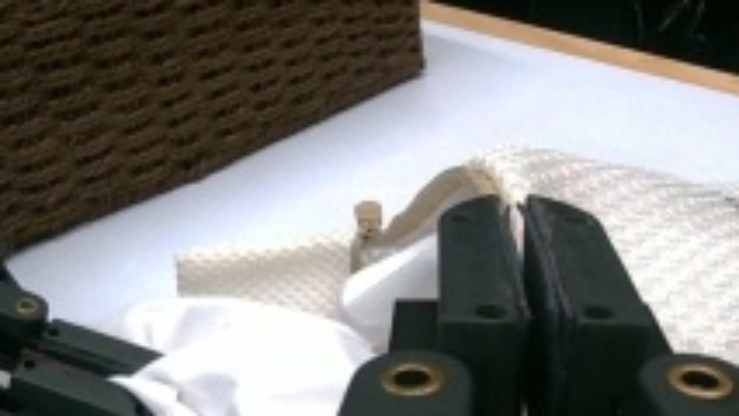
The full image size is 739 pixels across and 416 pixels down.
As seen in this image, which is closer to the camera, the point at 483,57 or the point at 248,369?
the point at 248,369

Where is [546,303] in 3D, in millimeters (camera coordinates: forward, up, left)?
(84, -11, -20)

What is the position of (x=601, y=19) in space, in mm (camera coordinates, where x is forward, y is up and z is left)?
(1575, 402, -497)

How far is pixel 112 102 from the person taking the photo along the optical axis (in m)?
0.382

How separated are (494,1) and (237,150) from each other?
4.177 feet

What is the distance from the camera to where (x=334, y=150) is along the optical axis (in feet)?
1.439

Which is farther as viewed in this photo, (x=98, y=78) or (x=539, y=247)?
(x=98, y=78)

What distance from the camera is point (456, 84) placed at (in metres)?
0.500

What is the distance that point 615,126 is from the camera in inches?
16.99

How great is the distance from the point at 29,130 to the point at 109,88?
0.041 meters

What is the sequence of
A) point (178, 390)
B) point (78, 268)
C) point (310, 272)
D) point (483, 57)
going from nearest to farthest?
point (178, 390) < point (310, 272) < point (78, 268) < point (483, 57)

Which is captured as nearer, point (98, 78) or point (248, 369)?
point (248, 369)

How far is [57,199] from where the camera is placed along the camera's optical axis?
38.2cm

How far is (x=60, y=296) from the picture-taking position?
1.140 ft

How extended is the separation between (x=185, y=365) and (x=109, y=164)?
8.03 inches

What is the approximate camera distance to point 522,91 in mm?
481

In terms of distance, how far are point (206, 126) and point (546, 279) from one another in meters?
0.354

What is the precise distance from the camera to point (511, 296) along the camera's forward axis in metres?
0.083

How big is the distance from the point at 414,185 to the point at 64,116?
17.1cm

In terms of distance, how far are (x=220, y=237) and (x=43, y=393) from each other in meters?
0.186

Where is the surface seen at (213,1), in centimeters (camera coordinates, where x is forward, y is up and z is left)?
(40.0, 10.6, 7.8)

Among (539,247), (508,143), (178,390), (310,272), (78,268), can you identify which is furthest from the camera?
(508,143)

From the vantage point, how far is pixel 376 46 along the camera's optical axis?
47.9 cm
